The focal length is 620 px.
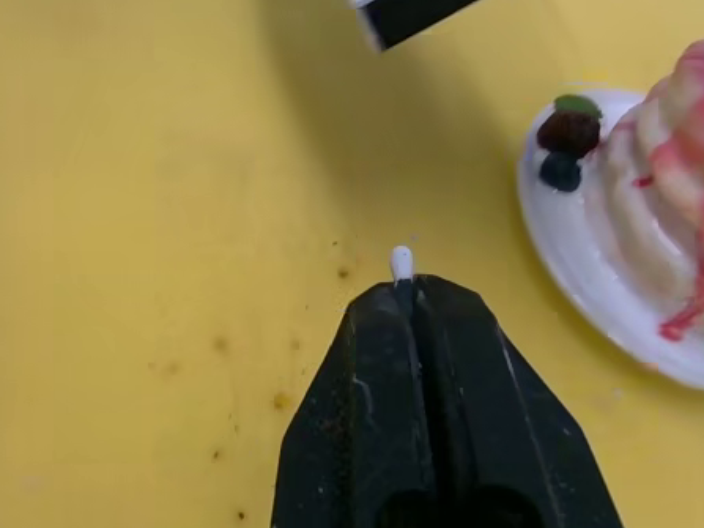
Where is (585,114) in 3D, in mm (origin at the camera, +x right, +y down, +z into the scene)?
(80, -52, 210)

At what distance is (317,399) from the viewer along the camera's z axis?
72mm

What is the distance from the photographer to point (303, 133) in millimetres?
199

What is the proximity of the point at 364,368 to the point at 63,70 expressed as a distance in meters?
0.16

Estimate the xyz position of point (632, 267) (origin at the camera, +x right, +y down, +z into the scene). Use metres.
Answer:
(0.085, 0.001, 0.187)

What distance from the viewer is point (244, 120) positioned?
0.20 metres

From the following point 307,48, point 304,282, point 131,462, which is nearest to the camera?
point 131,462

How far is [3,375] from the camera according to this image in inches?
5.66

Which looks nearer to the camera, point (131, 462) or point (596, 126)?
point (131, 462)

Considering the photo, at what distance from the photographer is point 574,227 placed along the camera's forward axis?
0.644 feet

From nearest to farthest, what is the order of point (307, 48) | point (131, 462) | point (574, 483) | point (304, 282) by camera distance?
point (574, 483) < point (131, 462) < point (304, 282) < point (307, 48)

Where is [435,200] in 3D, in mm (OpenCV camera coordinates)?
(27, -21, 204)

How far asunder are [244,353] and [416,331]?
8.9 cm

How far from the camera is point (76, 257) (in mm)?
161

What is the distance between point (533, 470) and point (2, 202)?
0.15m

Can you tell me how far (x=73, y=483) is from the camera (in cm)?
13.8

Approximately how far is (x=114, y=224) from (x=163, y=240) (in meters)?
0.01

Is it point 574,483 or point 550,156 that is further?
point 550,156

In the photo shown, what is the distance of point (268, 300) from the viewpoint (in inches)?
6.66

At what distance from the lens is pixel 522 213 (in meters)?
0.21

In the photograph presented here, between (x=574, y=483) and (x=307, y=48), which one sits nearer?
(x=574, y=483)

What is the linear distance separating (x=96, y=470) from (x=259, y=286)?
5.9 centimetres
